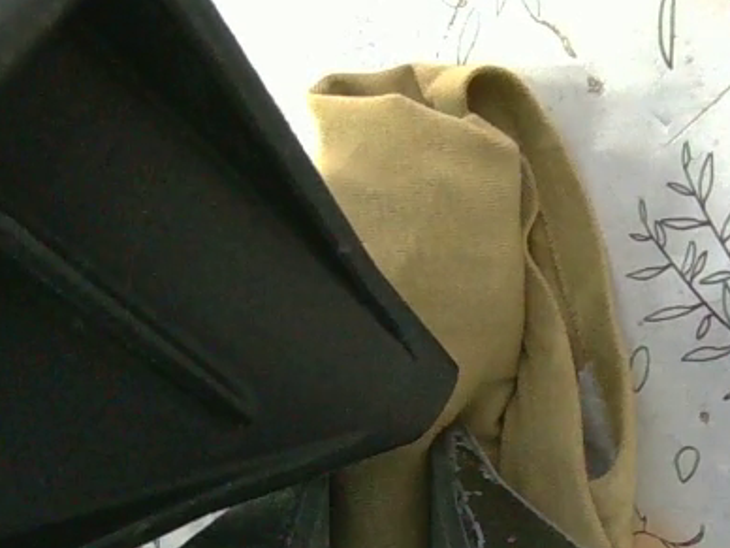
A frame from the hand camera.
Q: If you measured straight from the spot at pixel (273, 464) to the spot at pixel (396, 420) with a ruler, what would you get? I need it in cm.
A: 1.9
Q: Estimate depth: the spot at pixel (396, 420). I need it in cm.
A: 10.6
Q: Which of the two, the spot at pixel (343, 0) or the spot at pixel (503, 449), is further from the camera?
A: spot at pixel (343, 0)
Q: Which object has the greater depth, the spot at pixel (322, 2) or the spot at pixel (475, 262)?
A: spot at pixel (322, 2)
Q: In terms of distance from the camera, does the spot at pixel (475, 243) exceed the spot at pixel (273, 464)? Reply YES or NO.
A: YES
